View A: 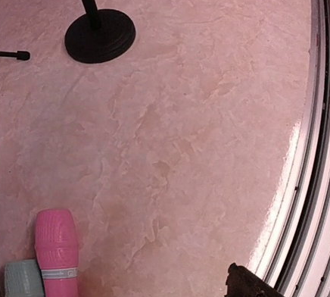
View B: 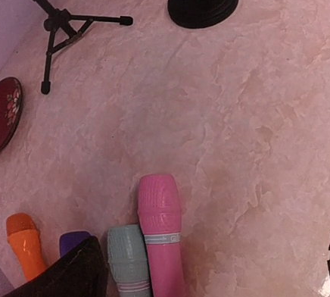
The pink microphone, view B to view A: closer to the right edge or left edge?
left edge

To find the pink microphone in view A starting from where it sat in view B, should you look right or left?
left

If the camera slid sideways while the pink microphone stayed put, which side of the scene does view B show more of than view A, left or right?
left

